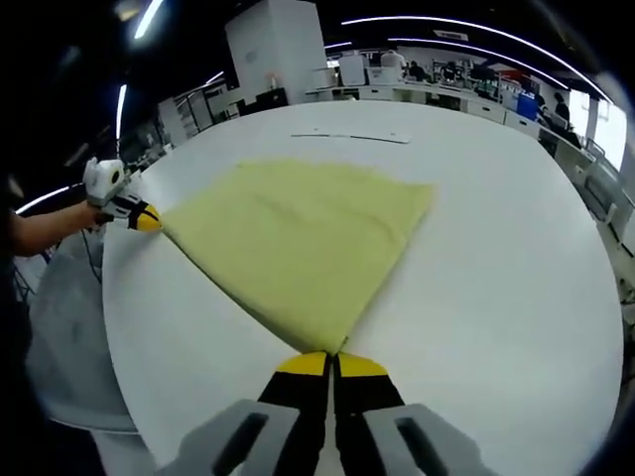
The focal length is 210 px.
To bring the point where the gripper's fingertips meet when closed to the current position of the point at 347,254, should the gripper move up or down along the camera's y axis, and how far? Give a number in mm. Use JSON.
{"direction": "up", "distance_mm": 56}

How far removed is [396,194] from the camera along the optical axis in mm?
219

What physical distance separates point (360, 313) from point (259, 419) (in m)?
0.10

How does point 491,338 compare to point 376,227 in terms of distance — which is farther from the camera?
point 376,227

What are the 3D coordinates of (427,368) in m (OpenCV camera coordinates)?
(0.064, 0.073, 0.110)

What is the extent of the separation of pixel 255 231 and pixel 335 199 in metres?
0.09

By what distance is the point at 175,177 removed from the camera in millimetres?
506

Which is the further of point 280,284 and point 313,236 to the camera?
point 313,236

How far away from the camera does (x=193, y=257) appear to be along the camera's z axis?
208 millimetres

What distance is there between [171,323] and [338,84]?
8.912 ft

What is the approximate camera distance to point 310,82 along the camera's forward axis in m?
1.99

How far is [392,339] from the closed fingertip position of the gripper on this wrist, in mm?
32

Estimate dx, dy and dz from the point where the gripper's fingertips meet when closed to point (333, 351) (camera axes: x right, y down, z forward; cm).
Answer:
(-0.8, 0.5, -0.6)

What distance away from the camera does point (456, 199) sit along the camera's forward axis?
0.703 feet

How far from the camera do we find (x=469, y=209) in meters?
0.20

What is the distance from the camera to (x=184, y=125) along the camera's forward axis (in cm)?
394.6

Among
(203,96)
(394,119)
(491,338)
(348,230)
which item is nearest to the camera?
(491,338)

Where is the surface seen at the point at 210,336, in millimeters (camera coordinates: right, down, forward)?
(-98, 69, 146)

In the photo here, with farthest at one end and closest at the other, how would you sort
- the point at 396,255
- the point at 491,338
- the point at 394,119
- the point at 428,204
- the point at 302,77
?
the point at 302,77, the point at 394,119, the point at 428,204, the point at 396,255, the point at 491,338

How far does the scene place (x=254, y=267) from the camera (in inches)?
6.94

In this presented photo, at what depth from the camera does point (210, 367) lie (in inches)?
5.03

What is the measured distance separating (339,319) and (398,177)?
0.708ft

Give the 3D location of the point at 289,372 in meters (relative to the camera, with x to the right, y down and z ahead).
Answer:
(-0.019, 0.056, 0.088)

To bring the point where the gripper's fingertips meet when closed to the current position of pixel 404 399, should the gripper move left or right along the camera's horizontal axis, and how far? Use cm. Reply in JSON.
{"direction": "right", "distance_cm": 3.5}

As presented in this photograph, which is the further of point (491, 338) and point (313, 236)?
point (313, 236)

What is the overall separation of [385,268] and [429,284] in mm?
38

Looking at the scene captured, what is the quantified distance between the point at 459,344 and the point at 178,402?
0.22m
